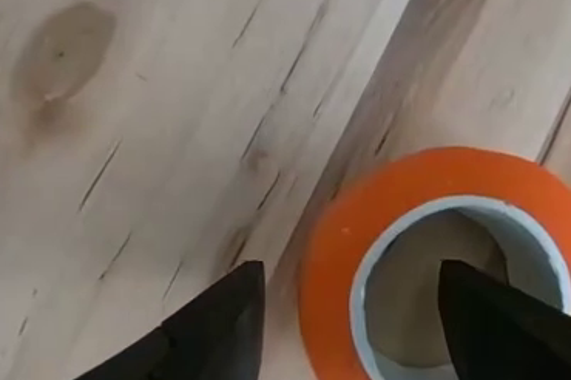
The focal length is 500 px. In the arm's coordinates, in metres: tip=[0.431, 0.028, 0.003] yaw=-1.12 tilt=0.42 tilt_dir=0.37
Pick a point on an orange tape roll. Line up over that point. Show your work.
Orange tape roll: pixel (327, 300)
Where the gripper would land: (357, 278)
Offset right in the image ≈ -0.007 m
Offset up in the image ≈ -0.003 m
Image right, in the arm's axes = (cos(yaw), sin(yaw)) = (cos(-1.12), sin(-1.12)) = (0.436, -0.900)
Image up, in the arm's axes = (-sin(yaw), cos(yaw)) = (0.900, 0.436)
Move = offset right * image right + offset up * image up = -0.007 * (0.436, -0.900) + (-0.003) * (0.900, 0.436) = (-0.006, 0.005) m
New position = tip + move = (0.431, 0.028) + (-0.006, 0.005) = (0.425, 0.033) m
Length of the move = sqrt((-0.006)^2 + 0.005^2) = 0.008 m
Lined up before the move (within 0.02 m)? 0.008 < 0.02, so yes
